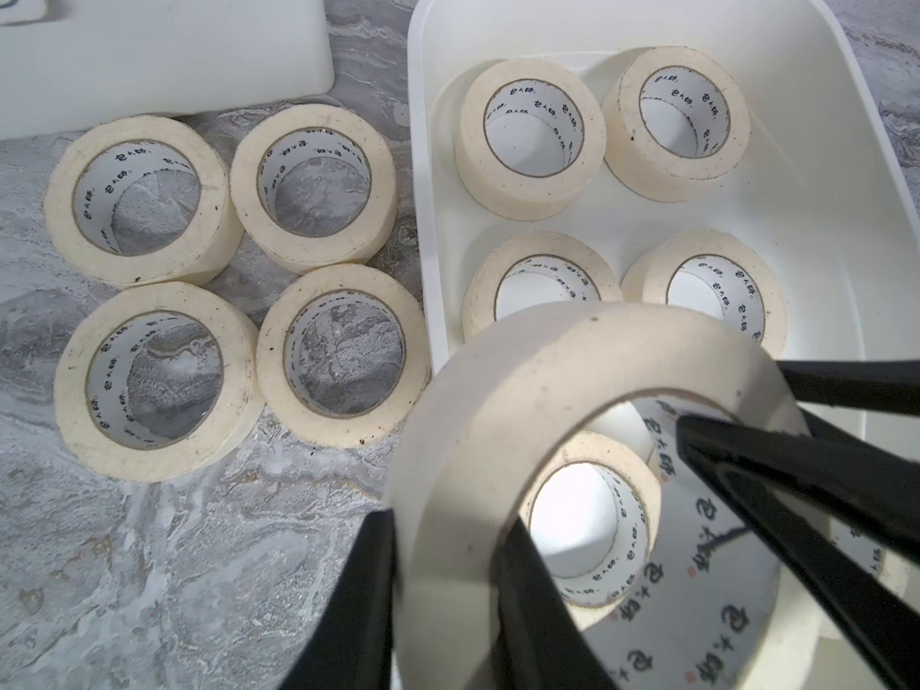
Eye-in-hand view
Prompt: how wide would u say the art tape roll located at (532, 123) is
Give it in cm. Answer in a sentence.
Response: The breadth of the art tape roll located at (532, 123) is about 11.3 cm.

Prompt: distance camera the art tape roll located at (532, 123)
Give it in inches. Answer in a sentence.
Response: The distance from the camera to the art tape roll located at (532, 123) is 13.8 in.

